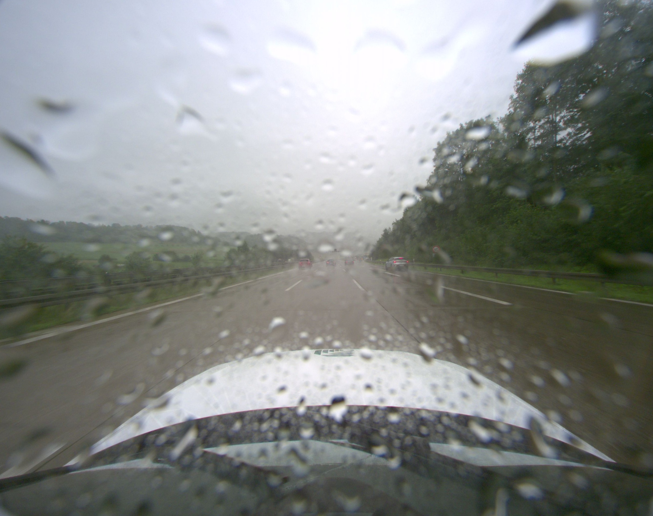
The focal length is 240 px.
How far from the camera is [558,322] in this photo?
17.9 ft

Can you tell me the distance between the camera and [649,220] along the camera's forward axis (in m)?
10.4

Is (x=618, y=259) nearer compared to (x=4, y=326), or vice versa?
(x=4, y=326)

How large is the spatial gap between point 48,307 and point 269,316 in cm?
581

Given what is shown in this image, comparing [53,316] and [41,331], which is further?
[53,316]

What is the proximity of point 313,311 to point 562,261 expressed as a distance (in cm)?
1740

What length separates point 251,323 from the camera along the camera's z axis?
5929mm

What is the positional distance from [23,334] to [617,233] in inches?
927

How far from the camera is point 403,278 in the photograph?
84.5 ft

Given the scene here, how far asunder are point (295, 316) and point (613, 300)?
1068 centimetres

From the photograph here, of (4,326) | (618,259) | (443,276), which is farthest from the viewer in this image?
(443,276)

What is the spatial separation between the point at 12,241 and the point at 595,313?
44.9 meters

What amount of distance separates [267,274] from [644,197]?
25.2m

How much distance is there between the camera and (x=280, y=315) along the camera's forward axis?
6723mm

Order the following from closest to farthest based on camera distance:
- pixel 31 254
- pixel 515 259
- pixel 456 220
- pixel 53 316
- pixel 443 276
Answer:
pixel 53 316
pixel 515 259
pixel 443 276
pixel 31 254
pixel 456 220

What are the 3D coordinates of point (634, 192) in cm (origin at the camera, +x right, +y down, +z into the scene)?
(1210, -253, 975)

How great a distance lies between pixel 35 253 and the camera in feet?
86.2

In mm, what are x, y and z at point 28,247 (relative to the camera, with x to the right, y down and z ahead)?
(-32725, -996, 26389)

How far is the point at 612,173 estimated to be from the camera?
11236mm

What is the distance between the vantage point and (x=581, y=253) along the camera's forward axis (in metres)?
14.7

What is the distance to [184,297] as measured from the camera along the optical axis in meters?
11.2

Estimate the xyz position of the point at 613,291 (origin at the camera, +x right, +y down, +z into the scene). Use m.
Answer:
(10.57, 1.27, 9.14)

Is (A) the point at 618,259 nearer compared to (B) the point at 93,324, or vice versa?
(B) the point at 93,324
